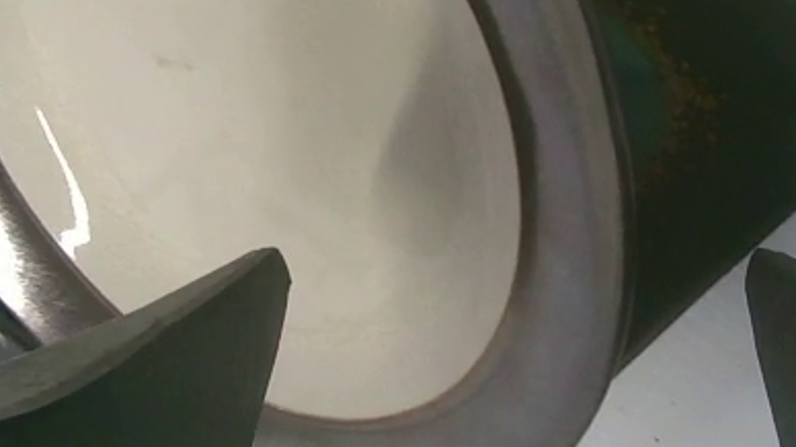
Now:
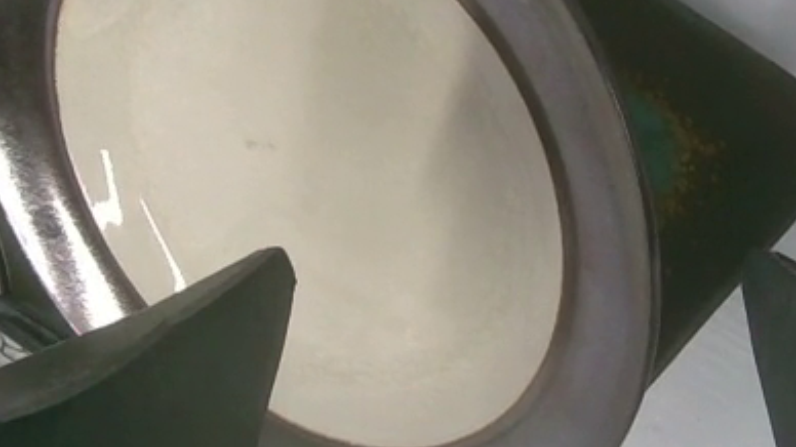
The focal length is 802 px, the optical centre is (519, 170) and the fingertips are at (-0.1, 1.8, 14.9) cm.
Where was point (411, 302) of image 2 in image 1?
[347, 256]
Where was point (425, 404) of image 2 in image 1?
[360, 371]
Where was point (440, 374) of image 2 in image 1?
[377, 338]
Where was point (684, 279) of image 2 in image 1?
[666, 256]
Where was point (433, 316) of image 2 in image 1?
[373, 273]
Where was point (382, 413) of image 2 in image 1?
[312, 375]
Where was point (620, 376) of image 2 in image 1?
[582, 363]
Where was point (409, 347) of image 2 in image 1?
[343, 305]
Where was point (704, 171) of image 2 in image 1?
[700, 128]
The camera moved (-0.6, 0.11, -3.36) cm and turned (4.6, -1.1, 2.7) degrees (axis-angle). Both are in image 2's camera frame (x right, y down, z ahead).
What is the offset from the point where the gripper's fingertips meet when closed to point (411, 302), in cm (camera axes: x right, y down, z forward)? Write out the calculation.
Same point in image 1: (347, 256)
Lens distortion: small
Corrected for the turn = (347, 256) rotated by (-4.6, 1.1, -2.7) degrees = (367, 329)
Shift in x = 367 − 411 = -44 px
Pixels from centre = 367 − 519 = -152 px
Depth = (focal length × move right − pixels from centre × move ahead) ÷ shift = (802 × (-0.6) − (-152) × (-3.36)) ÷ (-44) = (-481.2 − 510.72) ÷ (-44) = -991.92 ÷ (-44) = 22.5 cm
Right of the camera = (x − centre x) × depth ÷ focal length = (411 − 519) × 22.5 ÷ 802 = -3.0 cm
Down from the camera = (y − centre y) × depth ÷ focal length = (302 − 170) × 22.5 ÷ 802 = 3.7 cm
From the fingertips = (right, down, depth) − fingertips = (-3.0, 3.7, 22.5) − (-0.1, 1.8, 14.9) = (-2.9, 1.9, 7.6) cm
Between the fingers? no
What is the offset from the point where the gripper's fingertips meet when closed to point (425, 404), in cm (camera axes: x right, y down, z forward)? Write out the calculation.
Same point in image 1: (360, 371)
Lens distortion: small
Corrected for the turn = (360, 371) rotated by (-4.6, 1.1, -2.7) degrees = (384, 447)
Shift in y = 447 − 404 = 43 px
Pixels from centre = 447 − 170 = 277 px
Depth = (focal length × move down − pixels from centre × move ahead) ÷ shift = (802 × 0.11 − 277 × (-3.36)) ÷ 43 = (88.22 − (-930.72)) ÷ 43 = 1018.94 ÷ 43 = 23.7 cm
Right of the camera = (x − centre x) × depth ÷ focal length = (425 − 519) × 23.7 ÷ 802 = -2.8 cm
Down from the camera = (y − centre y) × depth ÷ focal length = (404 − 170) × 23.7 ÷ 802 = 6.9 cm
From the fingertips = (right, down, depth) − fingertips = (-2.8, 6.9, 23.7) − (-0.1, 1.8, 14.9) = (-2.7, 5.1, 8.8) cm
Between the fingers? no
